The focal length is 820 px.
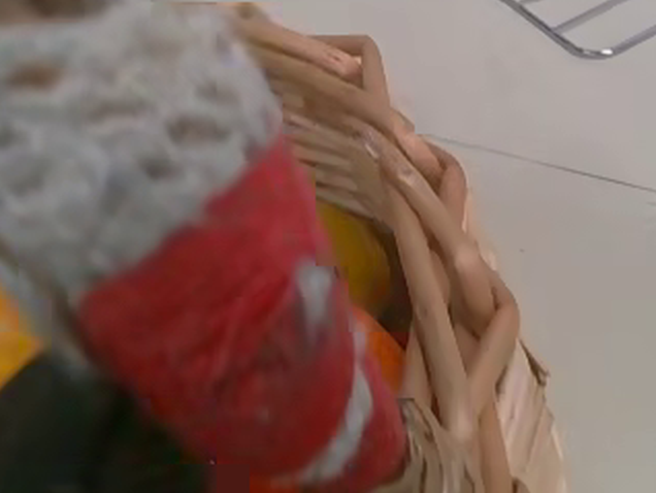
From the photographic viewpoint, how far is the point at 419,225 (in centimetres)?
12.7

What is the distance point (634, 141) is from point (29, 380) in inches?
9.36

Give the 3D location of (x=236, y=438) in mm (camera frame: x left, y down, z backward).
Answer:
(7, 15, -65)

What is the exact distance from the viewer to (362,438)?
0.244ft

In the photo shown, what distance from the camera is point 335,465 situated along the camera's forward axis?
7.4cm

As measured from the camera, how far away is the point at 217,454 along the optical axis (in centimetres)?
6.7

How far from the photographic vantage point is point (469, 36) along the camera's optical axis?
32.9 centimetres

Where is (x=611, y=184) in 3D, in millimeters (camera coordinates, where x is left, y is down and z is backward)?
(-93, -20, -259)

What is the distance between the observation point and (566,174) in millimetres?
266

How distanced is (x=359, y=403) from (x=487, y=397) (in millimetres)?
41

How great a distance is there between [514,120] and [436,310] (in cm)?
19.0

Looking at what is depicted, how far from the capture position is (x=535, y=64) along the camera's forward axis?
0.306 meters

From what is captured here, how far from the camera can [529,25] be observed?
323 millimetres

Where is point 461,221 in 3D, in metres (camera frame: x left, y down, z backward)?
(-0.022, -0.004, -0.134)

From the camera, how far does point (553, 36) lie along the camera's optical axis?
31.2 centimetres
